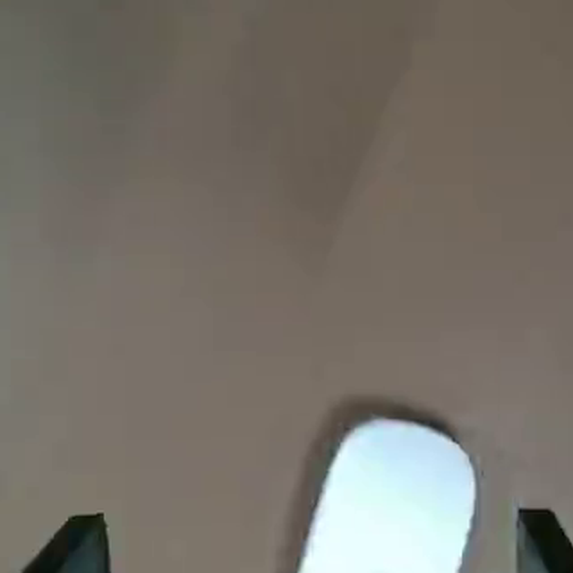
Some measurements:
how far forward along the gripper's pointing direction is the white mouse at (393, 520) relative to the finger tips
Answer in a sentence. Counting only the direction the gripper points, the white mouse at (393, 520) is ahead of the jaw tips by 0.102 meters.
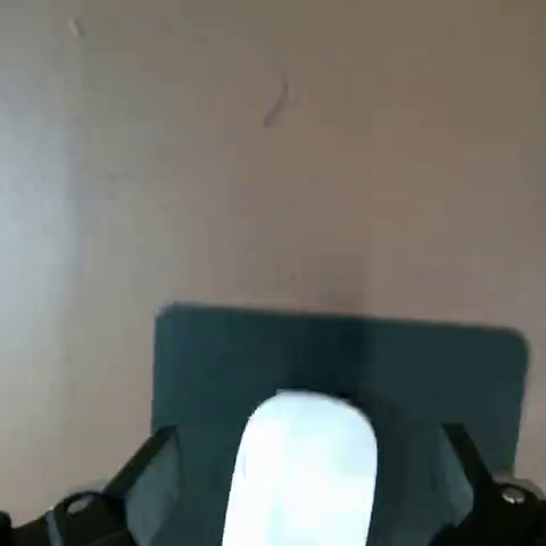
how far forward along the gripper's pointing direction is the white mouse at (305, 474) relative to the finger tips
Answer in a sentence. Counting only the direction the gripper points, the white mouse at (305, 474) is ahead of the jaw tips by 0.010 meters.
